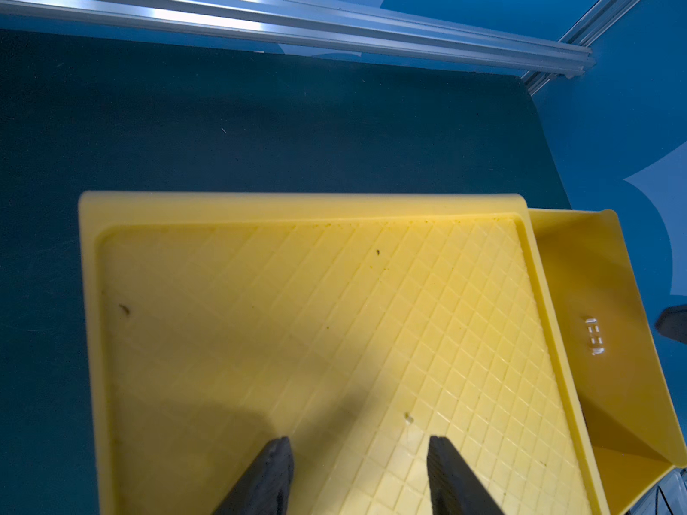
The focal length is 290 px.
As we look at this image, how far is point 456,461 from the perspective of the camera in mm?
74

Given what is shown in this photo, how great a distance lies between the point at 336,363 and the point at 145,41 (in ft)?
1.30

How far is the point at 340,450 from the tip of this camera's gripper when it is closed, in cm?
2.0

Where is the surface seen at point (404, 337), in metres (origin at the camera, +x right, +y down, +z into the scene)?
(0.027, 0.034, 0.125)

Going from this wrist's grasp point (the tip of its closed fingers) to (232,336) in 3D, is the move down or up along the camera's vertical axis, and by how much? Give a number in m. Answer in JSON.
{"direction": "up", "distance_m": 0.028}

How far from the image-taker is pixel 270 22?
334 mm

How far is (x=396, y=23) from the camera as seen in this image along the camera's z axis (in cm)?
39.1

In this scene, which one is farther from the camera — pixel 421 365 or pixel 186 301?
pixel 421 365

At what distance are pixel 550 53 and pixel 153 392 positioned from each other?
0.67 meters

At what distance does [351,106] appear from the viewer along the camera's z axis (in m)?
0.41

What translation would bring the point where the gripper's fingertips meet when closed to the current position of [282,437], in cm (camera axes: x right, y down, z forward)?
(-2.5, 0.0, 0.1)

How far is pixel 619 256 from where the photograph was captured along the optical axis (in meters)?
0.23

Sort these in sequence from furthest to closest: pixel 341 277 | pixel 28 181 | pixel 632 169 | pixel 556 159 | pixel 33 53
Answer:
pixel 556 159, pixel 632 169, pixel 33 53, pixel 28 181, pixel 341 277

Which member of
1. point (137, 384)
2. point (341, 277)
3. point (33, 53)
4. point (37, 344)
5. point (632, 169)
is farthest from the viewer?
point (632, 169)

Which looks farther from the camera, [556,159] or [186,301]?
[556,159]

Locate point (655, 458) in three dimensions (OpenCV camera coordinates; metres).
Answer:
(0.258, 0.155, 0.215)

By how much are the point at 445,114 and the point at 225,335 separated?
48.7 cm

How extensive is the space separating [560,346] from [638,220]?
1.788ft

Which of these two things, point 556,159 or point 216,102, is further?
point 556,159

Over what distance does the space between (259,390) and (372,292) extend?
0.186 feet

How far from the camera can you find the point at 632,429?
22.9 cm

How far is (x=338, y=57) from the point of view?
0.42m

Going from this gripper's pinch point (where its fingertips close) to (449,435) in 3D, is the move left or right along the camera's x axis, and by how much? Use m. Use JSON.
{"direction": "right", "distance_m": 0.041}

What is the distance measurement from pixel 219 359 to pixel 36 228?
0.28 meters

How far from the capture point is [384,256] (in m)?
0.13

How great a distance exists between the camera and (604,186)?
20.66 inches

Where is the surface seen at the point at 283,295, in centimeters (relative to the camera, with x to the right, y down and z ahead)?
(-2.3, 1.4, 11.3)
